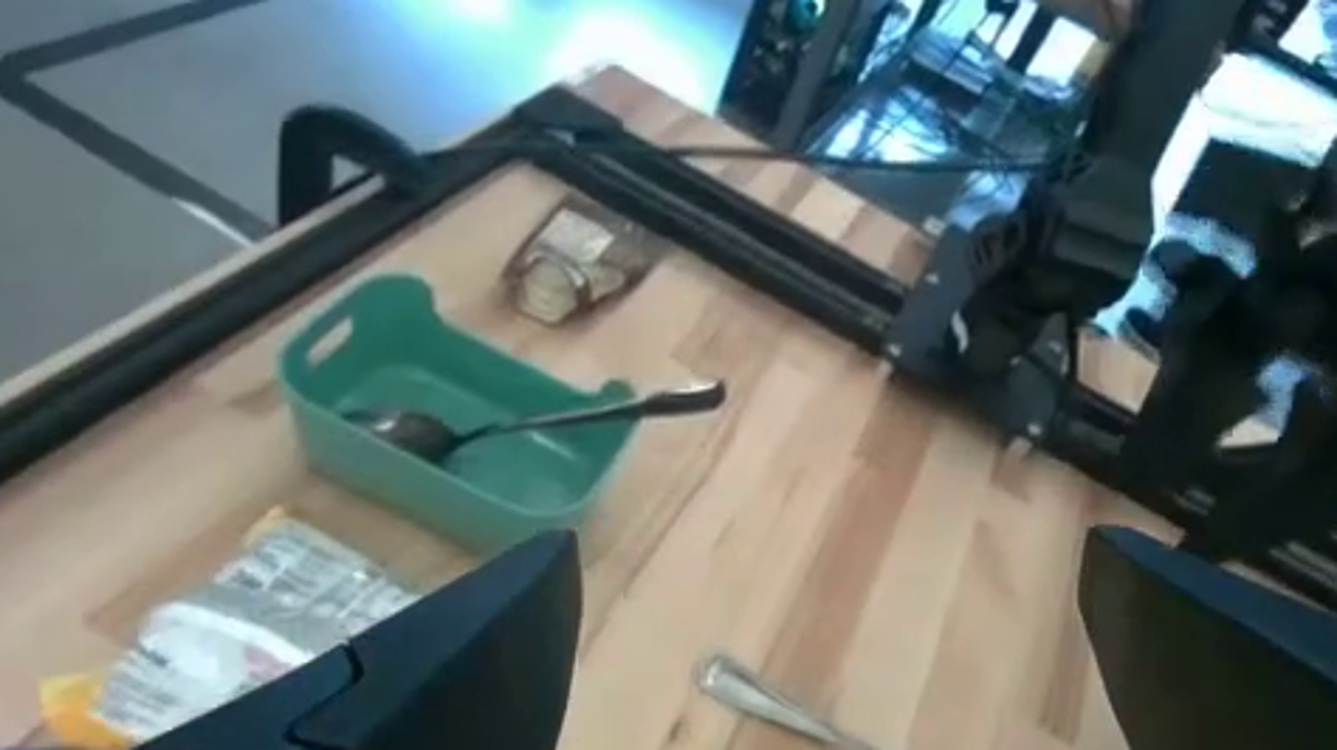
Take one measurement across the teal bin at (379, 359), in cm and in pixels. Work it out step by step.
Physical span ≈ 16.3 cm
Edge pixels: (293, 339), (598, 492)
Span in the image = sqrt((598 - 293)^2 + (492 - 339)^2) = 341 px
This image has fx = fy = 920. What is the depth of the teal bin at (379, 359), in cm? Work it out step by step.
Distance from the camera = focal length * physical span / span in the image = 920 * 16.3 / 341 = 44.0 cm
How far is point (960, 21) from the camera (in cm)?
287.2
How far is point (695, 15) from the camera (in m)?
2.942
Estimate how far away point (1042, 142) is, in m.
2.557
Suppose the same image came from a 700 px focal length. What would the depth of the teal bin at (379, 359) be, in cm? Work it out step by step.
Distance from the camera = focal length * physical span / span in the image = 700 * 16.3 / 341 = 33.5 cm
